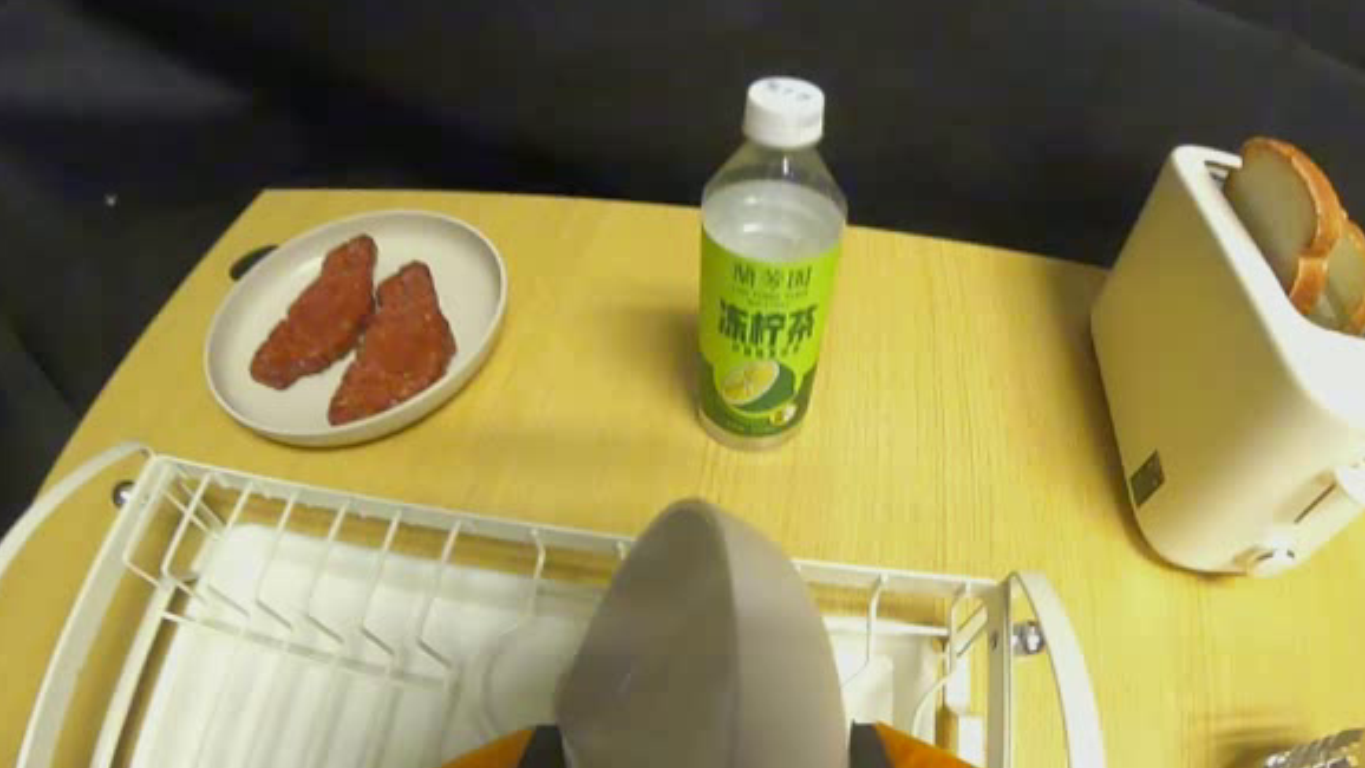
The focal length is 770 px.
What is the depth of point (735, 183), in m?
0.28
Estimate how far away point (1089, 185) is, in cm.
52.5
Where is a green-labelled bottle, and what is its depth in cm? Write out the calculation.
Location: (766, 268)
Opposite edges: (699, 257), (840, 260)
Size in the image = sqrt((840 - 699)^2 + (260 - 257)^2) = 141 px
Physical size: about 5.7 cm
Distance = focal length * physical size / size in the image = 770 * 5.7 / 141 = 31.1 cm
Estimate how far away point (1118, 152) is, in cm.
49.6
